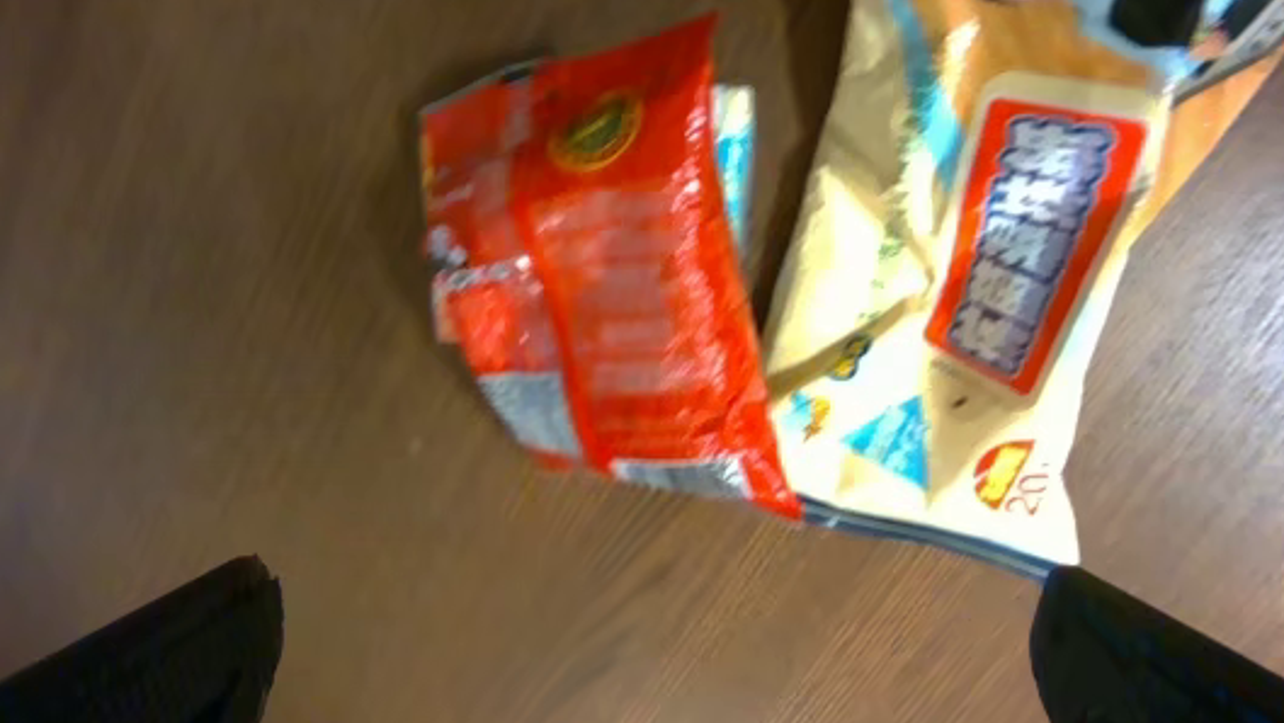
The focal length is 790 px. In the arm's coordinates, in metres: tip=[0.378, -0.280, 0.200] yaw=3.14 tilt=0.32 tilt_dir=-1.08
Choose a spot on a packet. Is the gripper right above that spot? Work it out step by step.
Packet: at (593, 309)
Spot straight below the gripper: (729, 363)
Gap right in the image ~ -0.042 m
Gap up in the image ~ 0.014 m
Image right, in the arm's axes = (cos(yaw), sin(yaw)) = (cos(3.14), sin(3.14)) = (-1.000, 0.002)
Image up, in the arm's axes = (-sin(yaw), cos(yaw)) = (-0.002, -1.000)
Move = gap right * image right + gap up * image up = -0.042 * (-1.000, 0.002) + 0.014 * (-0.002, -1.000) = (0.042, -0.014) m
Target = tip + move = (0.378, -0.280) + (0.042, -0.014) = (0.420, -0.294) m
Distance to move = sqrt(0.042**2 + (-0.014)**2) = 0.044 m
Lined up (within 0.02 m)? 0.044 >= 0.02, so no
